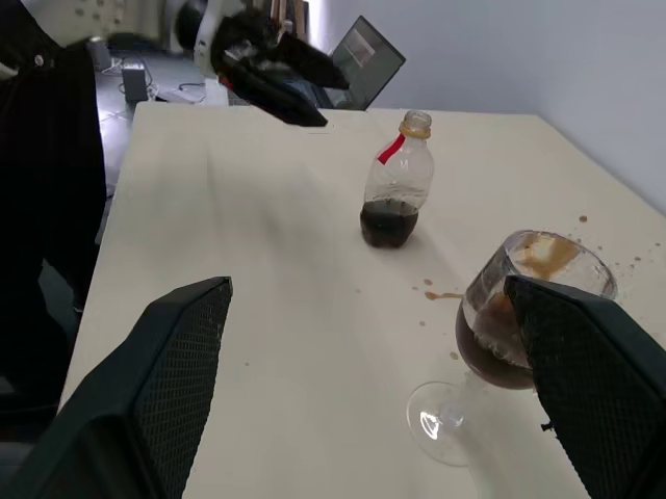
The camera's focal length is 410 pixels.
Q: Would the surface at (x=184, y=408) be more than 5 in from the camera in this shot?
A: no
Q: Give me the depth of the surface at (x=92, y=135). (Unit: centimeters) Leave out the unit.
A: 75.5
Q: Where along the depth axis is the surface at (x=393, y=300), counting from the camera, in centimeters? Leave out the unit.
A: 40.7
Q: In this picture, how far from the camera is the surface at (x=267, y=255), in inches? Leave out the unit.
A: 16.9
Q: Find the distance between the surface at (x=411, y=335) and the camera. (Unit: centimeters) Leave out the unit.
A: 37.8
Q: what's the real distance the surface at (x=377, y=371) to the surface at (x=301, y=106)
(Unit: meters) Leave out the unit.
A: 0.226
